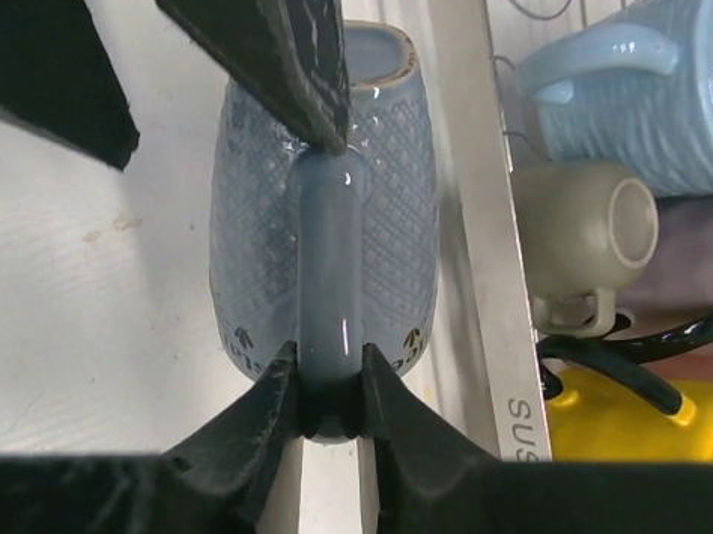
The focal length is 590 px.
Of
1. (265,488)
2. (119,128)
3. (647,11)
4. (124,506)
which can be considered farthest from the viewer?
(647,11)

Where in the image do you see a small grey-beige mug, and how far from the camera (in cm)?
[584,229], 24.7 cm

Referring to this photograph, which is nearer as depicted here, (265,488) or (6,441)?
(265,488)

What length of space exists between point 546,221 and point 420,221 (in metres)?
0.126

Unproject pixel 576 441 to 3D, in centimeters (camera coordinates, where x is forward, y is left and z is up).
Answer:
(26.2, -9.9, -7.8)

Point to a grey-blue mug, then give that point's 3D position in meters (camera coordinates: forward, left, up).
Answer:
[248, 206], at (0.139, 0.026, 0.014)

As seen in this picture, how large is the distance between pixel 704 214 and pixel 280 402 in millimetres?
259

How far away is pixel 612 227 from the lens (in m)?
0.249

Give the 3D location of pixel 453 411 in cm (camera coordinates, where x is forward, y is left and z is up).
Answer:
(32.6, -5.4, -8.1)

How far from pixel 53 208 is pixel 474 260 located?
0.178 meters

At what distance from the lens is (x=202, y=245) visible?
245 millimetres

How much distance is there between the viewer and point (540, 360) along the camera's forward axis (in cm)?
27.1

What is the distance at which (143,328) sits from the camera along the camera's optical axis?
9.04 inches

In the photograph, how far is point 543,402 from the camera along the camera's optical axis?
0.258 meters

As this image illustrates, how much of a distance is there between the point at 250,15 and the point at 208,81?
0.590ft

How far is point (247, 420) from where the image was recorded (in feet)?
0.300

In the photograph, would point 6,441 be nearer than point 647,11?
Yes

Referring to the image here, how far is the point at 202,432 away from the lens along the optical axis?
0.288ft

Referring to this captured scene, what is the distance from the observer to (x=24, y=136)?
0.679 feet
